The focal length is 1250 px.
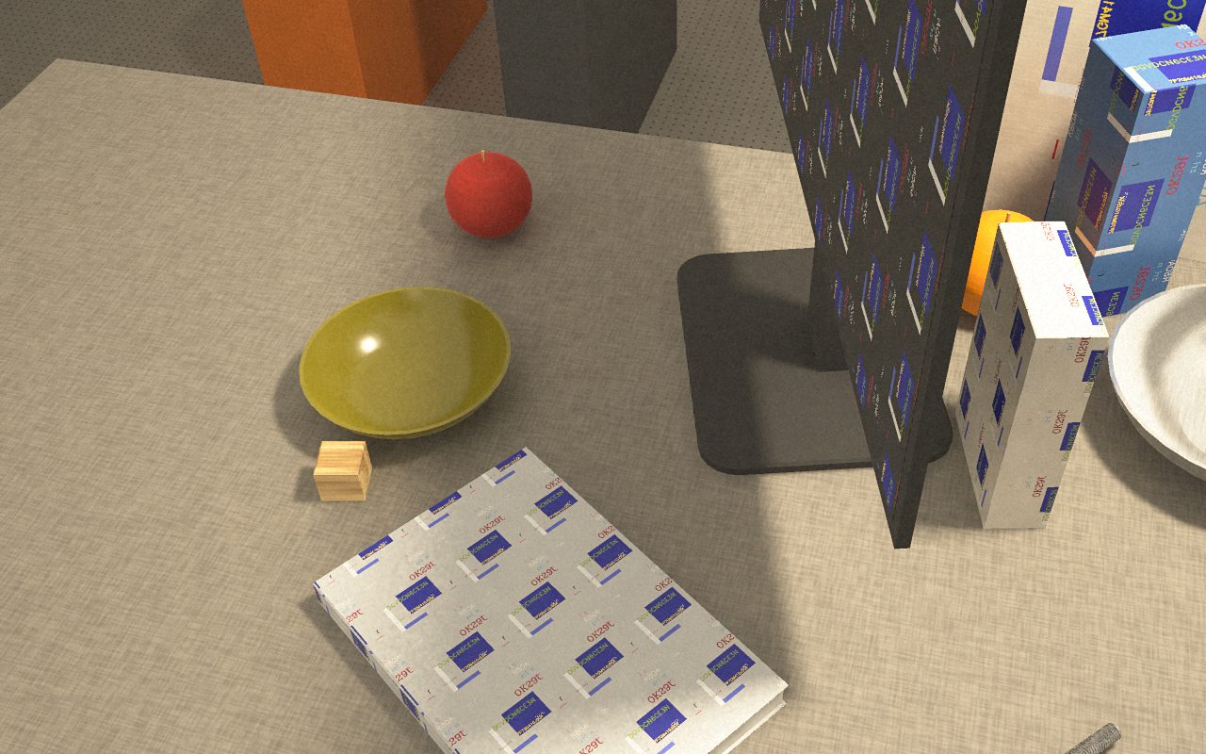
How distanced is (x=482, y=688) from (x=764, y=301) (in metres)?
0.376

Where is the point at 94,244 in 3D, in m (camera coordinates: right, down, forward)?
(-0.418, -0.109, 1.031)

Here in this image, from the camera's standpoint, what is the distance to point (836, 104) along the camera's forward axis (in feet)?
2.332

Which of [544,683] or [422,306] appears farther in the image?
[422,306]

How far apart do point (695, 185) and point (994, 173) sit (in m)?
0.239

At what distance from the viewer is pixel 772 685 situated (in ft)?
2.274

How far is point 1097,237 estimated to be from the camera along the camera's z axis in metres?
0.862

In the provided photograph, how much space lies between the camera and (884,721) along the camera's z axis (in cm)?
69.7

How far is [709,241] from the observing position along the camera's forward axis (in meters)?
0.999

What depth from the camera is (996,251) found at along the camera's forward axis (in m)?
0.745

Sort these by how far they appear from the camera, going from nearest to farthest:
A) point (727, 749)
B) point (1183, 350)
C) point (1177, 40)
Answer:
1. point (727, 749)
2. point (1177, 40)
3. point (1183, 350)

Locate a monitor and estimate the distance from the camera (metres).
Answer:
[882,239], 0.617 metres

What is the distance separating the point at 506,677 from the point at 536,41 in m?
1.403

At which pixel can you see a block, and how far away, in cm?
[343,471], 80.6 cm

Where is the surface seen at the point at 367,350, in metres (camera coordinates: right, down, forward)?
(-0.171, -0.020, 0.913)

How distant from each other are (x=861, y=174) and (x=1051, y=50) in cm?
32.0

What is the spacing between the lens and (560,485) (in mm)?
801

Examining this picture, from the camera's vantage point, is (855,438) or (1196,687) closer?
(1196,687)

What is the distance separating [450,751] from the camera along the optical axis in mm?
679
